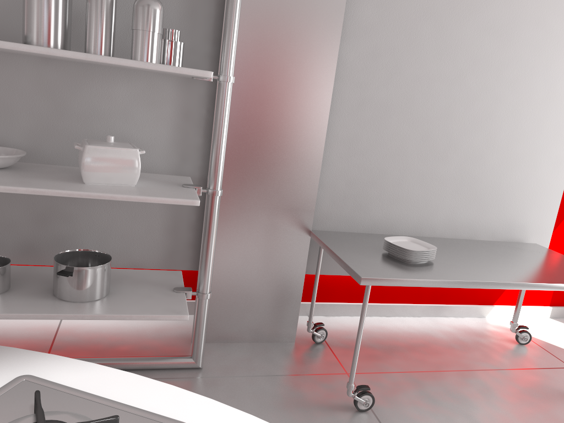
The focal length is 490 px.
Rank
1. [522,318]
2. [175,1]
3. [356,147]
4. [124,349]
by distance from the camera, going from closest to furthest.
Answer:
[175,1] → [124,349] → [356,147] → [522,318]

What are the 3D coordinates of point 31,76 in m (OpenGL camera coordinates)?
(-1.15, 0.62, -2.24)

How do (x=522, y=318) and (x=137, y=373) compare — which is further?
(x=522, y=318)

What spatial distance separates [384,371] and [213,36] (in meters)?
1.97

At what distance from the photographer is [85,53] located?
1.75m

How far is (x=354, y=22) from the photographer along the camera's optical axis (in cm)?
255

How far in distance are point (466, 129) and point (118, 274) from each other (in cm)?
211

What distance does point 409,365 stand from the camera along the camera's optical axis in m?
2.77

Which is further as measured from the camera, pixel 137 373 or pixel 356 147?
pixel 356 147

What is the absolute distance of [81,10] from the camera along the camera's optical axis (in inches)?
87.5

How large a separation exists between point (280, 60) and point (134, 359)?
64.0 inches

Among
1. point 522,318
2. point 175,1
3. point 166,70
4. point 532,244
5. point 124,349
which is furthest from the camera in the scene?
point 522,318

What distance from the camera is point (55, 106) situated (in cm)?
229

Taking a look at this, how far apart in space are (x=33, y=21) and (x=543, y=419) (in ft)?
9.45

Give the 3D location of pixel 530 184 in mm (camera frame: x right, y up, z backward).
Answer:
(1567, 169, -3086)

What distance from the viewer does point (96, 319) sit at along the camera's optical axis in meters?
2.00

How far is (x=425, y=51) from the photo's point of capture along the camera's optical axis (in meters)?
2.69

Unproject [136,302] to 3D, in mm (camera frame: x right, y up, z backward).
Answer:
(-645, -401, -2162)

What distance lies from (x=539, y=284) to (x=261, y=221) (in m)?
1.40

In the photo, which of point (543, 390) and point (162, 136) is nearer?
point (162, 136)

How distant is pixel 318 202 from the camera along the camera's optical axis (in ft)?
9.03

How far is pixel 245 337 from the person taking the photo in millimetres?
2769

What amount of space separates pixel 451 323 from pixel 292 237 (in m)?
1.50
